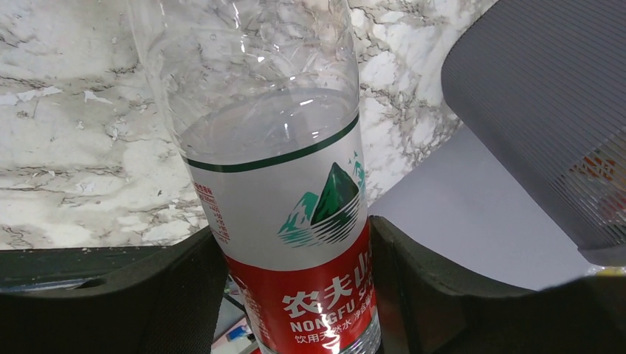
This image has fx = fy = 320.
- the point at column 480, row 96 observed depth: 40 centimetres
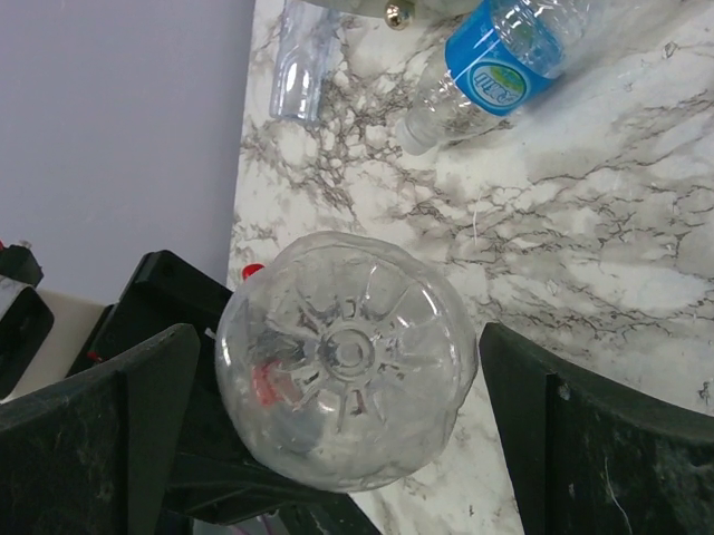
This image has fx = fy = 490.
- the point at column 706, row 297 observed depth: 24 centimetres
